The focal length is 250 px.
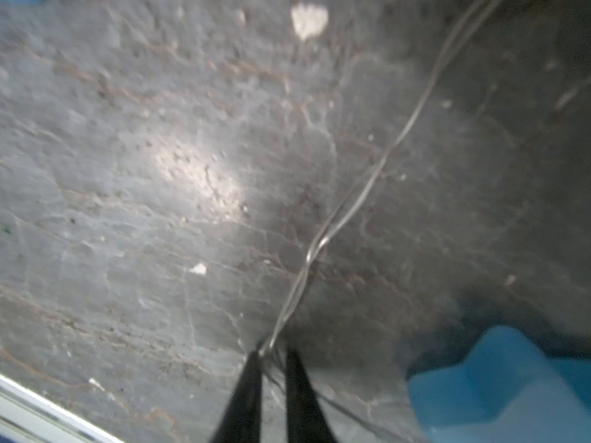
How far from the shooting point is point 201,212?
0.074m

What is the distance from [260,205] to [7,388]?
17.6 cm

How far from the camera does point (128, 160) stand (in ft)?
0.228

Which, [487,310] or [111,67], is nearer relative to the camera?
[111,67]

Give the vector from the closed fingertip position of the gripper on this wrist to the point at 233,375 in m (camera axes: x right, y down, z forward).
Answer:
(-0.019, 0.009, 0.007)

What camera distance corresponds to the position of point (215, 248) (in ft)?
0.259

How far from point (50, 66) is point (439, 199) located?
108 millimetres

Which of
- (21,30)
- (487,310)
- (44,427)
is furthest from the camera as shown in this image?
(44,427)

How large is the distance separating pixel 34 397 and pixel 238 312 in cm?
13.7

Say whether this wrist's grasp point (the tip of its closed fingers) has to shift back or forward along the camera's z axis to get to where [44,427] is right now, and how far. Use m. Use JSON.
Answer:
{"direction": "forward", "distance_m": 0.038}

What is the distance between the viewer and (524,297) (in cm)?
7.8

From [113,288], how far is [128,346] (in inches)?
1.13

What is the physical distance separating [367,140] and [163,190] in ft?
0.195

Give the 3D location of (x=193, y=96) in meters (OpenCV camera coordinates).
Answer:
(-0.026, -0.030, 0.062)

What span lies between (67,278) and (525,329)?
15.9 cm

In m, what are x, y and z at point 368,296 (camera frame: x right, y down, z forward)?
(0.023, 0.023, 0.082)

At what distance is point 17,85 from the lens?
63 millimetres

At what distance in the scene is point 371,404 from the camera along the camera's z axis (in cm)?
10.2

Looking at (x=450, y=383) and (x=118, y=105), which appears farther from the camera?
(x=450, y=383)

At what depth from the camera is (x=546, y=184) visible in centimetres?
6.5

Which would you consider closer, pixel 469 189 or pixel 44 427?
pixel 469 189

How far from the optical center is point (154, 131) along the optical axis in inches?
2.59

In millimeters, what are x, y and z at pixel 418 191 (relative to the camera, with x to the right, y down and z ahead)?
(32, -7, 68)

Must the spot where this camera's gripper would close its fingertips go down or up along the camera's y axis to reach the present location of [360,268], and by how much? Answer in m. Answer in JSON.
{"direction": "up", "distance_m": 0.037}

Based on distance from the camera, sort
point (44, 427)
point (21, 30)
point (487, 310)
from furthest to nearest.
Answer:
point (44, 427) > point (487, 310) > point (21, 30)

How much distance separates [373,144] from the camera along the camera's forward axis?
6.4 centimetres

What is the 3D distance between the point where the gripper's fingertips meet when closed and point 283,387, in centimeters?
1.5
